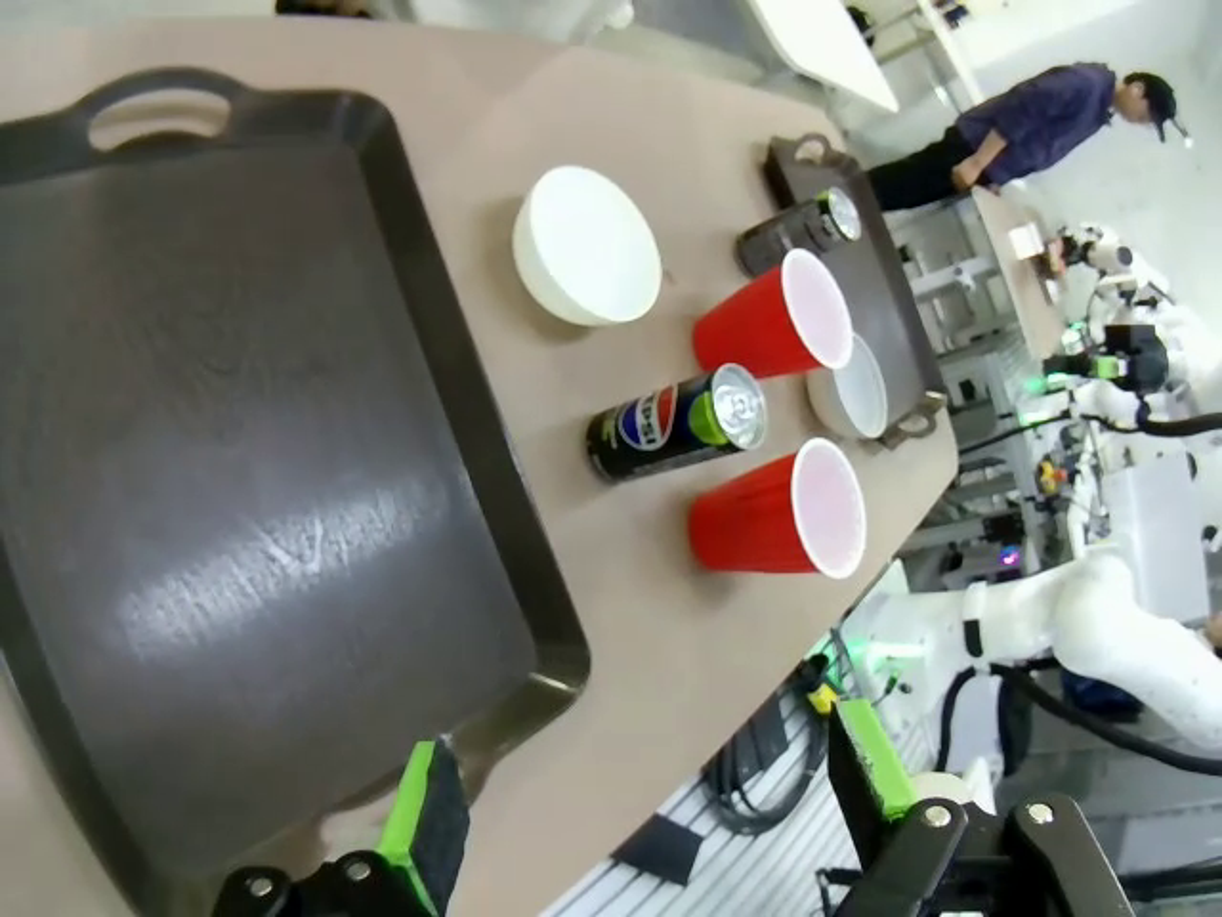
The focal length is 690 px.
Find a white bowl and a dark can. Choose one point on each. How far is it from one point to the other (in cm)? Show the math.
White bowl: at (587, 256), depth: about 46.9 cm
Dark can: at (701, 419), depth: about 39.7 cm
Offset across the image: about 13.8 cm
Depth offset = 46.9 - 39.7 = 7.2 cm
Straight-line distance = sqrt(offset across the image^2 + depth offset^2) = sqrt(13.8^2 + 7.2^2) = 15.6 cm
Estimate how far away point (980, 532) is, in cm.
233.5
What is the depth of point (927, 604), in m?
0.87
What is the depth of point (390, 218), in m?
0.39
